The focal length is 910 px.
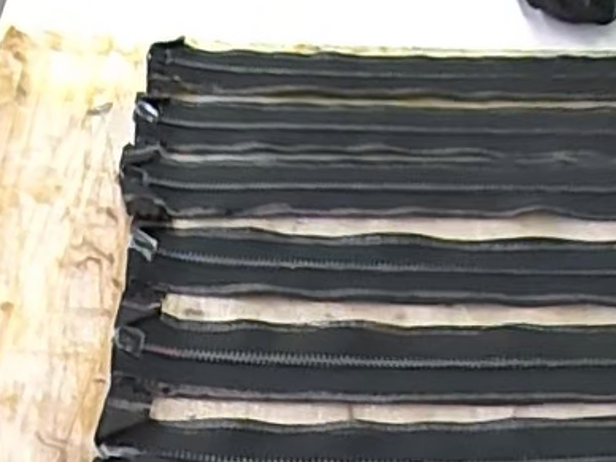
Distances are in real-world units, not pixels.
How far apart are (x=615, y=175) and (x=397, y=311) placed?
0.12m

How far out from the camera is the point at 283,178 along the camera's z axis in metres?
0.38

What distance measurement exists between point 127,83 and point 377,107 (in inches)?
4.47

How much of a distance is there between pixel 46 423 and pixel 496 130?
228mm

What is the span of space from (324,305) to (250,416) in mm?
54

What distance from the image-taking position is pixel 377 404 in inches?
12.34

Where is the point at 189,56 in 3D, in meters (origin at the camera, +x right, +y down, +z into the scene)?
(-0.056, -0.082, 0.422)

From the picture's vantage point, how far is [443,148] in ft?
1.31

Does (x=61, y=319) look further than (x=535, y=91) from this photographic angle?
No

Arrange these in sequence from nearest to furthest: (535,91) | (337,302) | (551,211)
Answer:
(337,302), (551,211), (535,91)

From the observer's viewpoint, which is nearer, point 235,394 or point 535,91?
point 235,394

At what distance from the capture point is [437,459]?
0.30 m

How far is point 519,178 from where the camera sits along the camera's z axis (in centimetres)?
39.0

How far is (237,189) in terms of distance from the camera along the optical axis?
0.37 m

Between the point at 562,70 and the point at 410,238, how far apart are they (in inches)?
5.33

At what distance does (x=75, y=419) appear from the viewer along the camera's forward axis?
0.30 metres

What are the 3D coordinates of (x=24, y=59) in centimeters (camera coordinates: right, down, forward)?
(-13.4, -8.1, 41.6)

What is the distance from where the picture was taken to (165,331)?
1.052ft

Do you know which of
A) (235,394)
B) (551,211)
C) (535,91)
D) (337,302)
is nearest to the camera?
(235,394)

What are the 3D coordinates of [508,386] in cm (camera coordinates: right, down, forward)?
(6.8, 5.3, 32.3)

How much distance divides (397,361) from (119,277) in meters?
0.11

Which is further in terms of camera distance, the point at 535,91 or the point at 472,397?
the point at 535,91

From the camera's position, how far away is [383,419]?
0.31m
